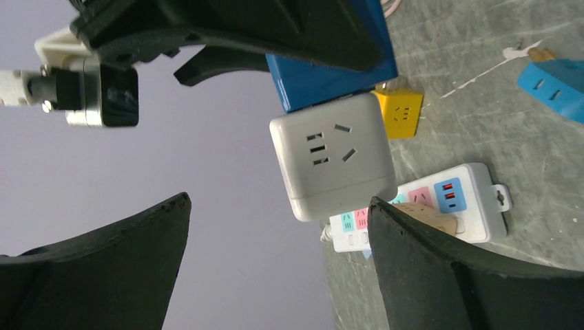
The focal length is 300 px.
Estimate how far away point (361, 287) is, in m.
0.591
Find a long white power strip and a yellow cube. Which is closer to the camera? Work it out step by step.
Long white power strip: pixel (459, 192), depth ≈ 30.4 cm
Yellow cube: pixel (400, 101), depth ≈ 37.1 cm
Compare the depths: 30.4 < 37.1
Closer to the camera: long white power strip
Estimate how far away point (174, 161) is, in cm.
72.0
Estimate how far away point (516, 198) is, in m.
0.279
